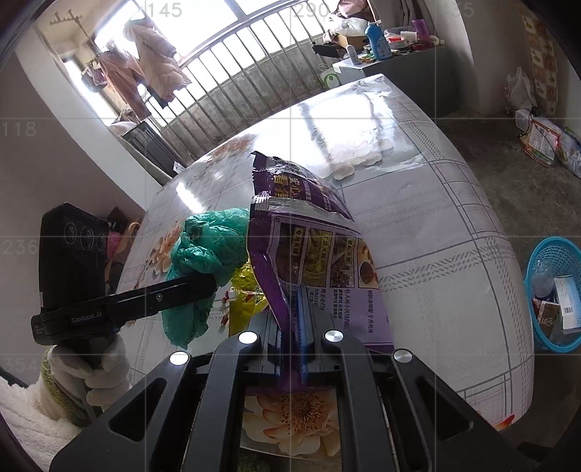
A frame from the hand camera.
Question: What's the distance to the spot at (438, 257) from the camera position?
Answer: roughly 5.4 inches

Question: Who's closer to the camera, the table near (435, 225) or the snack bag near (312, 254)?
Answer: the snack bag

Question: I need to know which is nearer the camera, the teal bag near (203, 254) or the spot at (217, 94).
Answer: the teal bag near (203, 254)

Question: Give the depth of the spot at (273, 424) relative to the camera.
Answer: roughly 4.7 inches

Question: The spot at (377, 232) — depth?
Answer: roughly 6.9 inches

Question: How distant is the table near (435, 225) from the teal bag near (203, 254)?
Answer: roughly 6.9 inches

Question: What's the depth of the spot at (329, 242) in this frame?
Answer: roughly 4.9 inches

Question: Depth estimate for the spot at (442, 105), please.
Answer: roughly 32.7 inches

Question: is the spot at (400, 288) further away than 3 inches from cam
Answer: yes

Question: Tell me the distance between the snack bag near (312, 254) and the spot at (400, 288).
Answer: roughly 2.9 inches

